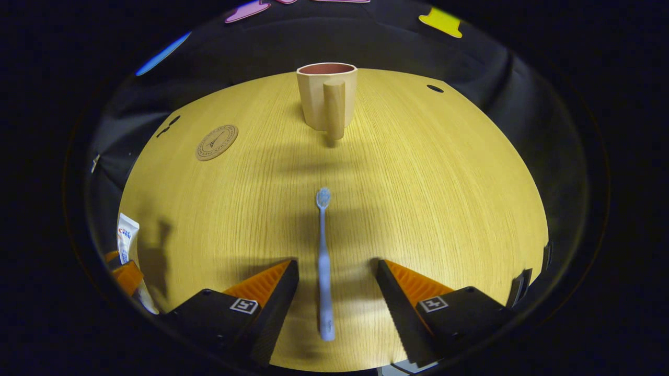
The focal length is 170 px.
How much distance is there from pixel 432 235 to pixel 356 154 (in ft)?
0.467

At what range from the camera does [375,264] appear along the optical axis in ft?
0.470

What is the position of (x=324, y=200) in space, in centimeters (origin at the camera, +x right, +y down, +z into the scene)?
(-1.2, 0.9, 17.4)

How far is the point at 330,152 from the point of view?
0.207 metres

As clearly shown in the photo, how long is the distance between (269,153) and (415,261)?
8.99 inches

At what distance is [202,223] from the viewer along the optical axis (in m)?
0.160

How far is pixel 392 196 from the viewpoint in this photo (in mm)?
177

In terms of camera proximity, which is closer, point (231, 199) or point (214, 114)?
point (231, 199)

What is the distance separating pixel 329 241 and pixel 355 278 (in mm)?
48

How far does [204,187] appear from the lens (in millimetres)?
185

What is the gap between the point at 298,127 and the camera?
23.3 cm

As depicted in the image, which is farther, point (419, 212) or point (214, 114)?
point (214, 114)

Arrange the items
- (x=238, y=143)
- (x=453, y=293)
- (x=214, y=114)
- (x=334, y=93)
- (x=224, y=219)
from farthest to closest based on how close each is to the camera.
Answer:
1. (x=214, y=114)
2. (x=238, y=143)
3. (x=224, y=219)
4. (x=334, y=93)
5. (x=453, y=293)

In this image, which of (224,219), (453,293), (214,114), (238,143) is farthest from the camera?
(214,114)

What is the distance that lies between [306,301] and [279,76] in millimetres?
576

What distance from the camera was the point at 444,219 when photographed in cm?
16.2

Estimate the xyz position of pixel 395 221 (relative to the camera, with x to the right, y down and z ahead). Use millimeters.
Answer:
(63, 35, 164)

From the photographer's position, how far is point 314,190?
0.597 ft

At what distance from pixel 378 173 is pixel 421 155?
77mm

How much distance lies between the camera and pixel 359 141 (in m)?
0.217

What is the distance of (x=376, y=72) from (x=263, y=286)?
585 mm

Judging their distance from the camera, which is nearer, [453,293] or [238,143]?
[453,293]

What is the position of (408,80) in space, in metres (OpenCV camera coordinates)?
(0.217, -0.376, 0.352)
